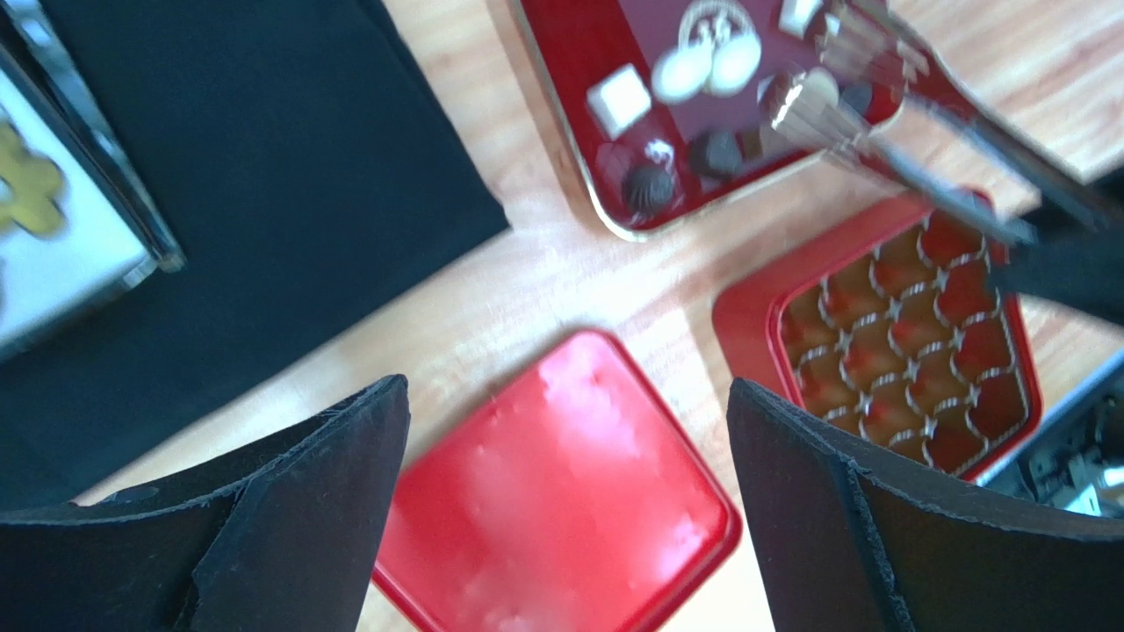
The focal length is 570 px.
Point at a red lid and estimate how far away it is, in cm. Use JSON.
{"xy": [564, 525], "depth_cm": 34.3}
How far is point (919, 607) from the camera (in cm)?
6.7
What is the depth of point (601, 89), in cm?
30.6
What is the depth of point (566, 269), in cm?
32.8
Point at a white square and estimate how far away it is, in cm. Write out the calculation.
Pixel: (618, 97)
Edge pixels: (597, 117), (644, 86)
Span in the image = √((644 - 597)² + (117 - 86)²) = 56 px
Physical span ≈ 3.1 cm
Depth = focal length · physical span / span in the image = 570 · 3.1 / 56 = 31.6 cm
